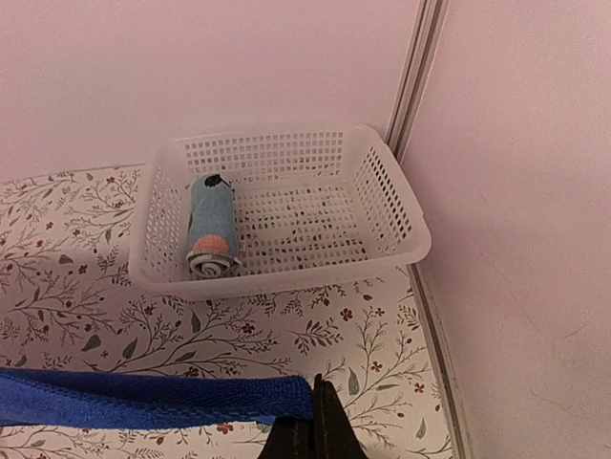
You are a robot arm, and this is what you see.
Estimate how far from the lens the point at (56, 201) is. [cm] 49.3 cm
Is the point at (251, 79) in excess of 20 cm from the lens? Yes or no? yes
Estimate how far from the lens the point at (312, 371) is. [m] 0.362 m
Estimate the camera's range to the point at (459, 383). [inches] 14.9 in
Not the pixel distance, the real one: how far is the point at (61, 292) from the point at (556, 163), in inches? 25.1 in
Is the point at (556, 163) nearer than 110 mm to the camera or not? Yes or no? no
